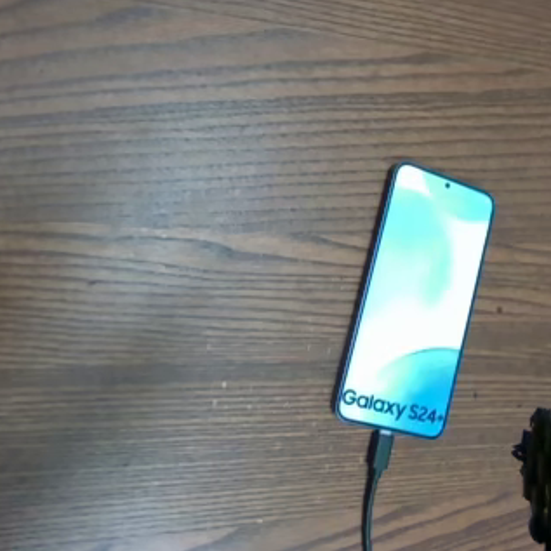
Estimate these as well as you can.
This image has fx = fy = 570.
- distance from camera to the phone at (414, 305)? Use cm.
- 33.9 centimeters.
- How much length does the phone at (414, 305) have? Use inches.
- 6.1 inches.
